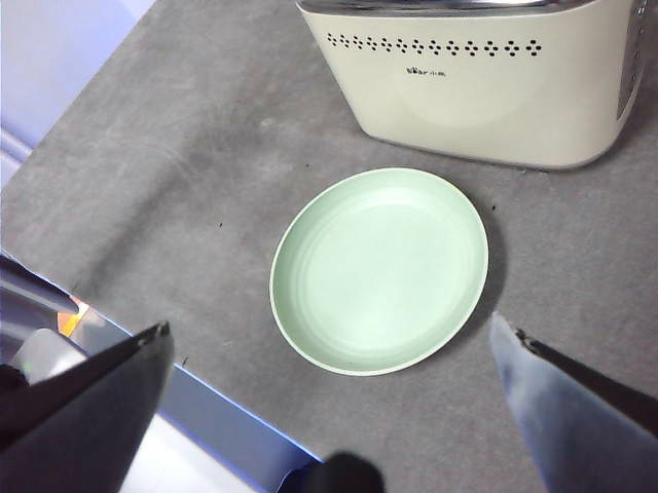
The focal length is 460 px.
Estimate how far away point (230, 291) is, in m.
0.48
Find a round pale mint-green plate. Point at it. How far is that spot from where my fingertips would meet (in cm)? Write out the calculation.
Where the fingertips would meet: at (336, 334), depth ≈ 13.4 cm
Round pale mint-green plate: at (377, 276), depth ≈ 41.5 cm
Forward = object depth - fingertip depth = 41.5 - 13.4 = 28.1 cm
Right of the fingertips ≈ 3.6 cm
Down from the fingertips ≈ 0.3 cm
Distance = sqrt(forward^2 + right^2 + down^2) = sqrt(28.1^2 + 3.6^2 + 0.3^2) = 28.3 cm
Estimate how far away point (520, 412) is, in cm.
11.8
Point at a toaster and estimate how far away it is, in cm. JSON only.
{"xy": [521, 82], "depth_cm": 31.6}
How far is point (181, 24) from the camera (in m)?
0.79
